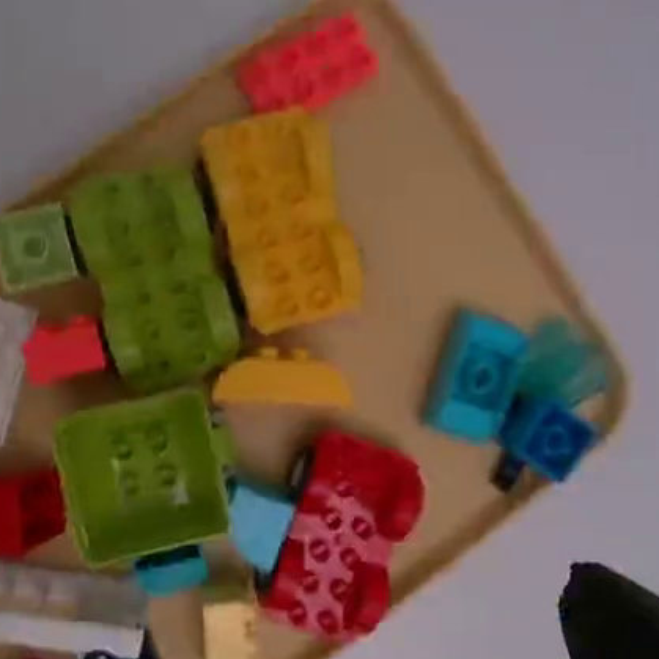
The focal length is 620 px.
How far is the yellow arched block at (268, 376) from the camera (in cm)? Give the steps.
Actual span ≈ 5.5 cm
Edges: (221, 375), (343, 379)
Apparent span = sqrt((343 - 221)^2 + (379 - 375)^2) = 122 px
Distance from the camera = focal length * actual span / apparent span = 620 * 5.5 / 122 = 28.0 cm
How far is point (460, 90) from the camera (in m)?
0.313
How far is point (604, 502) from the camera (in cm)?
33.6
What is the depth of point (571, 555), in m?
0.335
